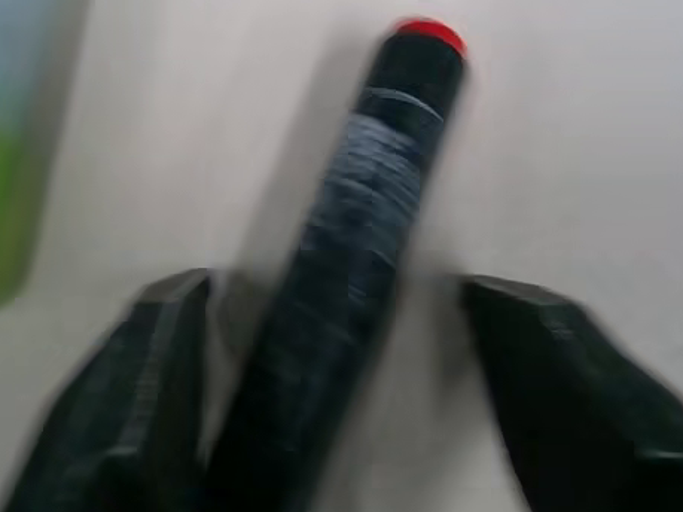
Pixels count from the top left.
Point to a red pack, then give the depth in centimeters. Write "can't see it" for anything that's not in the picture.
can't see it

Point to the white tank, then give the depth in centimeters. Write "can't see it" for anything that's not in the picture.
can't see it

Would you say the red marker seen at (340, 226) lies more than 4.6 centimeters from where the camera is? Return a boolean. Write "can't see it" for anything that's not in the picture.
True

What is the distance between the surface at (301, 435) and the surface at (194, 81), measured point to point? (in centimeters)
Approximately 7.7 centimeters.

